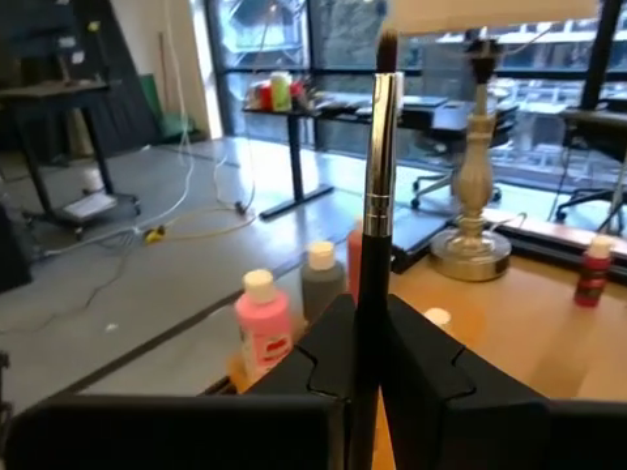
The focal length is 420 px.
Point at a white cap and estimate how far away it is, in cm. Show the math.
Location: (260, 289)
Endpoints: (255, 271), (263, 303)
Span in pixels = √((263 - 255)² + (303 - 271)²) = 33 px
Actual span ≈ 3.0 cm
Depth = focal length · actual span / span in pixels = 420 · 3.0 / 33 = 38.2 cm
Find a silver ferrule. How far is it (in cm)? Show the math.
Location: (388, 89)
Endpoints: (376, 236), (389, 73)
Span in pixels = √((389 - 376)² + (236 - 73)²) = 164 px
Actual span ≈ 3.5 cm
Depth = focal length · actual span / span in pixels = 420 · 3.5 / 164 = 9.0 cm
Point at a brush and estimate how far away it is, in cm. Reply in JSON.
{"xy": [376, 248], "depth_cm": 9.2}
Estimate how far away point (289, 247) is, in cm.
262.3
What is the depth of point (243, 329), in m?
0.400
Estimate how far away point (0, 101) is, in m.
2.477
